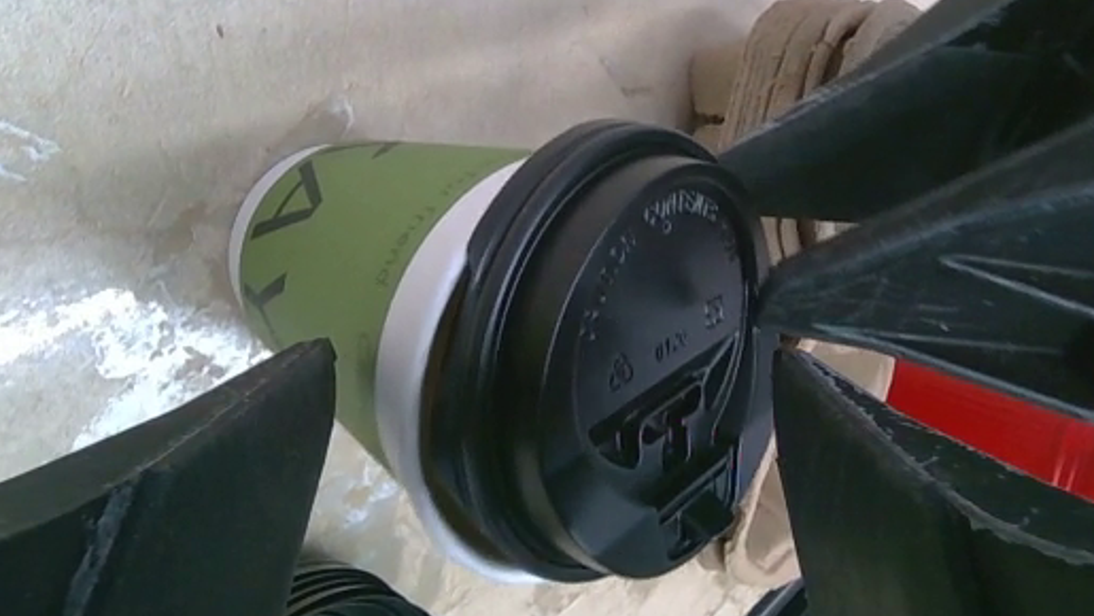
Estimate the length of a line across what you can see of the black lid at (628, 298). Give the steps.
Actual span: about 8.5 cm
Edges: (562, 581), (668, 132)
Span in pixels = sqrt((668 - 562)^2 + (581 - 132)^2) = 461 px
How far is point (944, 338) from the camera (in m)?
0.167
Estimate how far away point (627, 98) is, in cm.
31.5
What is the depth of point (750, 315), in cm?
16.9
